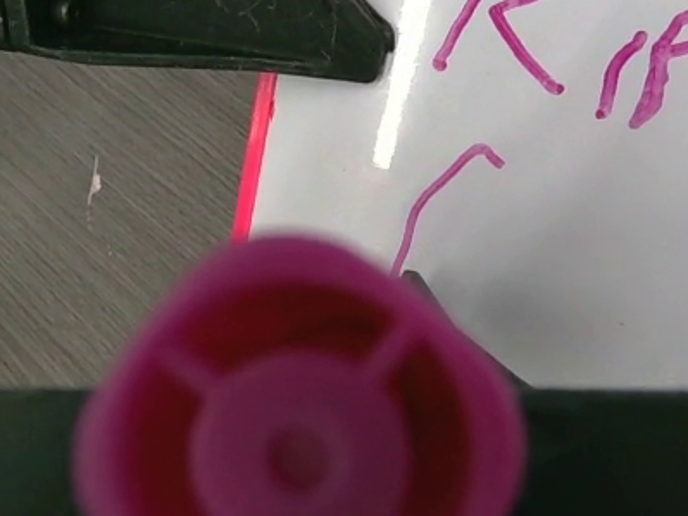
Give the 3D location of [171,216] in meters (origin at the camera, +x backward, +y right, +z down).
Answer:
(-0.303, -0.076, -0.019)

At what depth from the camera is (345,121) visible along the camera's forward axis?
169mm

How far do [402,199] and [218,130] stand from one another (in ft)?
0.523

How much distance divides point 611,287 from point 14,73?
0.318 m

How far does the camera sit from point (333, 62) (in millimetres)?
156

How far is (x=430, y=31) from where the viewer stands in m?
0.150

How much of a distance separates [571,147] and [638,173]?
1.5 cm

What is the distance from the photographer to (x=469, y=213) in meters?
0.159

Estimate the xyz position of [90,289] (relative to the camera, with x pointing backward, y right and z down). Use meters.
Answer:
(-0.308, -0.113, 0.013)

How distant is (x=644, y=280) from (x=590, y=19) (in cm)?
5.7

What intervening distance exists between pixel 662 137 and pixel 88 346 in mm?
253

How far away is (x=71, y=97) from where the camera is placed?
13.04 inches

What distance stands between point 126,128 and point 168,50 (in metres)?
0.176

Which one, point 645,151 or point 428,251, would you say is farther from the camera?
point 428,251

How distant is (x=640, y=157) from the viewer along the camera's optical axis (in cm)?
13.6

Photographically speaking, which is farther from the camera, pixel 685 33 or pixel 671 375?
pixel 671 375

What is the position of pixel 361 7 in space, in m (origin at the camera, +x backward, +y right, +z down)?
(-0.151, 0.004, -0.058)

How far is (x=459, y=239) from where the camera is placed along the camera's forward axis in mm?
163

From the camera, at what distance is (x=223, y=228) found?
29.4 cm

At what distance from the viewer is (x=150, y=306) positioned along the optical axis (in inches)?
11.71

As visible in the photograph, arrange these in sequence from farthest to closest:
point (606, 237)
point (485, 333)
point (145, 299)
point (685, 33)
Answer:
point (145, 299), point (485, 333), point (606, 237), point (685, 33)

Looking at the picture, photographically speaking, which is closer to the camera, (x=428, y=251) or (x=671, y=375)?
(x=671, y=375)

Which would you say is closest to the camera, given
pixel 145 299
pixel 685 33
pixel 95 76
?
pixel 685 33
